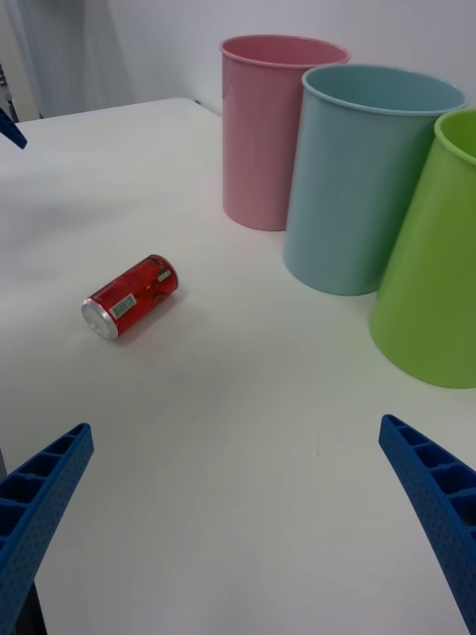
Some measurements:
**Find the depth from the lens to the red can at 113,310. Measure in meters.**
Maybe 0.40m.

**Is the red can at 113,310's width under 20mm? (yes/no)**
No.

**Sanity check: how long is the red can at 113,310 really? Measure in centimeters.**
I'd say 11cm.

